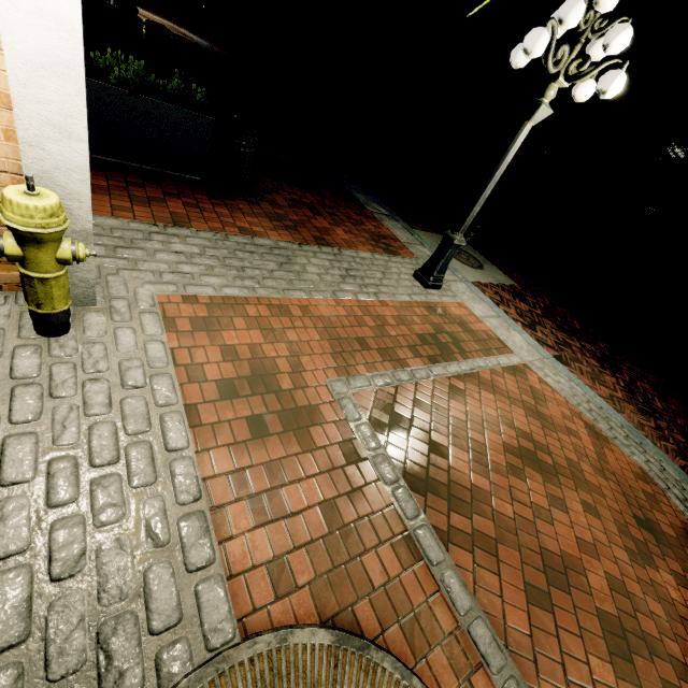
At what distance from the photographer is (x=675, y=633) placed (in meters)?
2.66

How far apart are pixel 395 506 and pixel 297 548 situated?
0.77 metres

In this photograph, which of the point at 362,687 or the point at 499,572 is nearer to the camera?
the point at 362,687

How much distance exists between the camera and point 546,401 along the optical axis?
171 inches

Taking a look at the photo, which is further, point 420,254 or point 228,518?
point 420,254

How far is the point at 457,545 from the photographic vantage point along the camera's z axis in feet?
7.87

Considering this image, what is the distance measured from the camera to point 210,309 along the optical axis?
318 cm

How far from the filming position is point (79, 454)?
1877 mm

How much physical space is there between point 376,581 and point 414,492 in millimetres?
702

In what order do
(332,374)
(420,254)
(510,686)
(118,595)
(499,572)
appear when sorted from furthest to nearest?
(420,254)
(332,374)
(499,572)
(510,686)
(118,595)

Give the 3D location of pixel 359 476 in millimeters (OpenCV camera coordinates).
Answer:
(112, 958, 2482)

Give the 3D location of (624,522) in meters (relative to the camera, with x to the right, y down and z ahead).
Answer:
(2.71, 1.73, 3.32)

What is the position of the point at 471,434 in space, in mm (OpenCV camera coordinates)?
(1219, 870, 3293)

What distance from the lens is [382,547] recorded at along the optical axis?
85.6 inches

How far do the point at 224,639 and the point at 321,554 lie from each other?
2.04 feet

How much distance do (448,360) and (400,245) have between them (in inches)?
126

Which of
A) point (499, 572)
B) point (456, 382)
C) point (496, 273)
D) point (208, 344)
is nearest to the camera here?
point (499, 572)

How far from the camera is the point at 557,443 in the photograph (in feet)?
12.3

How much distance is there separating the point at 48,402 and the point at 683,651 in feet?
15.4

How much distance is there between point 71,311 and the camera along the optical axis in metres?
2.54

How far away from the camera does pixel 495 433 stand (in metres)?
3.45

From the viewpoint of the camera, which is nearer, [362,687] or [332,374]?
[362,687]

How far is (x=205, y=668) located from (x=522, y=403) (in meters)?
3.85
